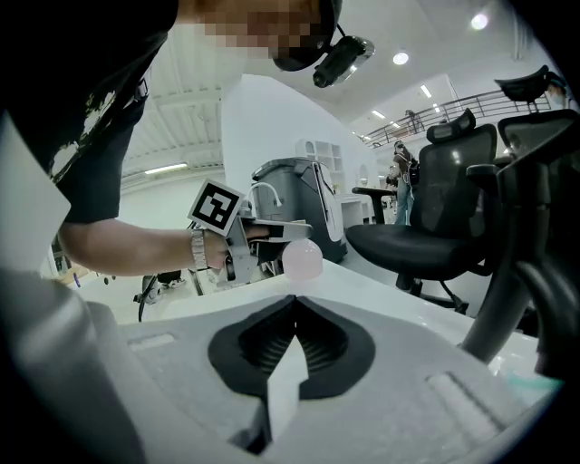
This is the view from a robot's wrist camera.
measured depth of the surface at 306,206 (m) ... 1.11
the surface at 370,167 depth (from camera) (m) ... 3.32
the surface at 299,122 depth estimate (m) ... 2.34
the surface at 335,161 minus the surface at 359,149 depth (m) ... -0.45
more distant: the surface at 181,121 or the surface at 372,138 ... surface at 372,138
